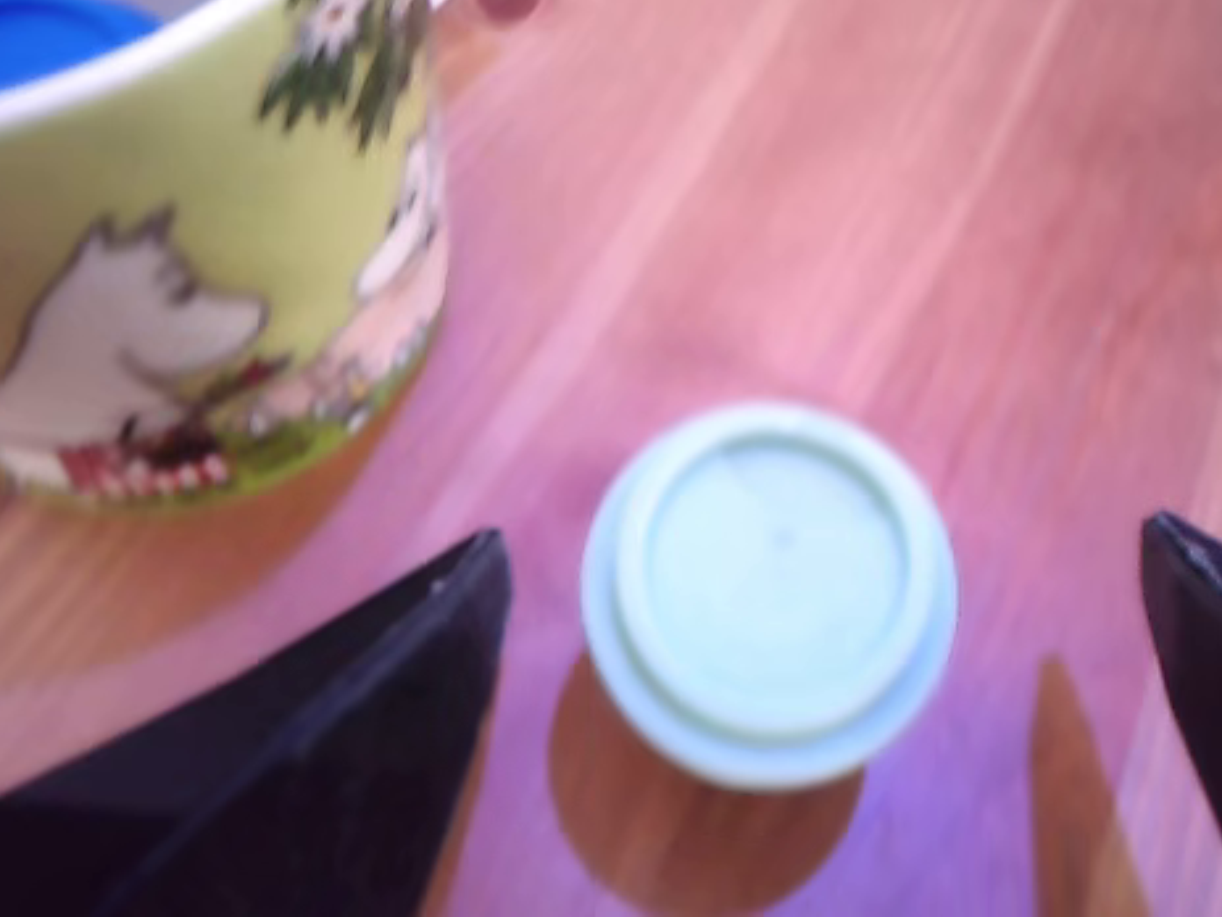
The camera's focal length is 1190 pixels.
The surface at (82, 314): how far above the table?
It's 5.2 centimeters up.
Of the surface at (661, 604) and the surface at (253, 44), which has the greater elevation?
The surface at (253, 44) is higher.
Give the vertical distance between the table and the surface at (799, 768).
It's 3.8 centimeters up.
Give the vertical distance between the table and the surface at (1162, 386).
It's 0.0 centimeters up.
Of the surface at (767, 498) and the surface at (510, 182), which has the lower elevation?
The surface at (510, 182) is lower.
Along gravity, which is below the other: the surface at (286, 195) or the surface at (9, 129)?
The surface at (286, 195) is lower.
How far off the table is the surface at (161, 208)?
Its height is 6.3 centimeters.
